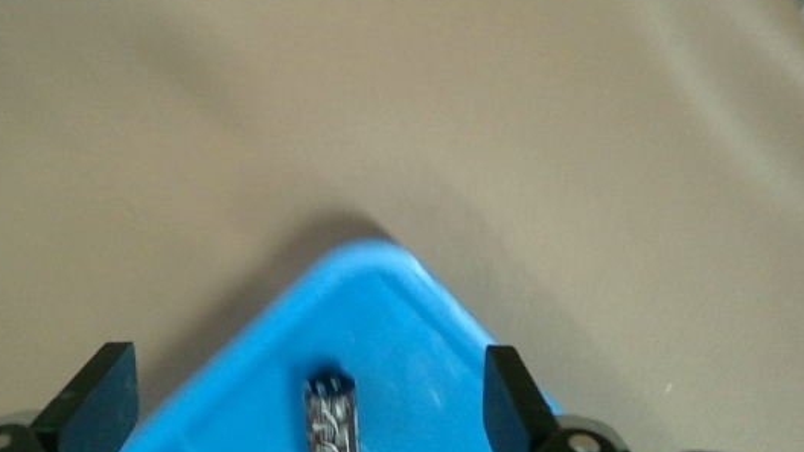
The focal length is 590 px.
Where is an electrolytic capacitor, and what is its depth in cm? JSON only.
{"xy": [331, 391], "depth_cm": 32.1}
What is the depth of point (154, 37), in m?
0.299
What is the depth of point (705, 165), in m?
0.356
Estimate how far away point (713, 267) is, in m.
0.370
